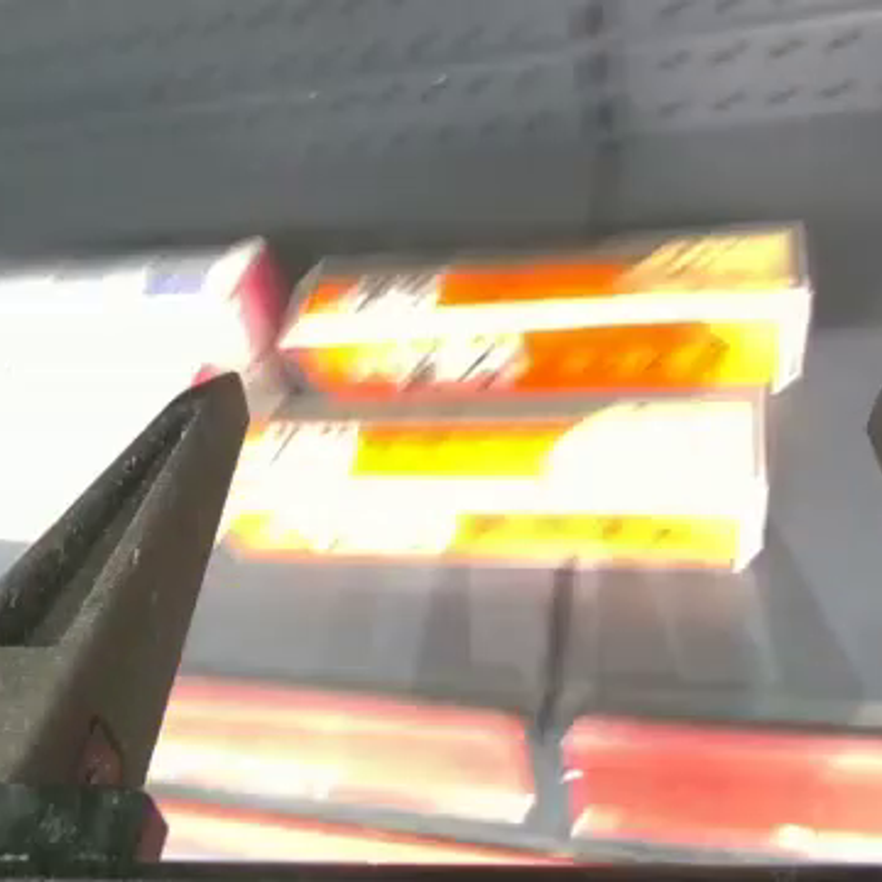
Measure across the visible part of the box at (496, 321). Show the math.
Real size: about 19.4 cm
Edge pixels: (284, 332), (810, 305)
Apparent size = sqrt((810 - 284)^2 + (332 - 305)^2) = 527 px
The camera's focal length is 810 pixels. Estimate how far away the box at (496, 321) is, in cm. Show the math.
Depth = focal length * real size / apparent size = 810 * 19.4 / 527 = 29.8 cm
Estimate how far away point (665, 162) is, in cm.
38.7
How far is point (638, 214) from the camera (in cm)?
37.2
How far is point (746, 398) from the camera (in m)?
0.305
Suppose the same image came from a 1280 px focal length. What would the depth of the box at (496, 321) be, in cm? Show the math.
Depth = focal length * real size / apparent size = 1280 * 19.4 / 527 = 47.1 cm
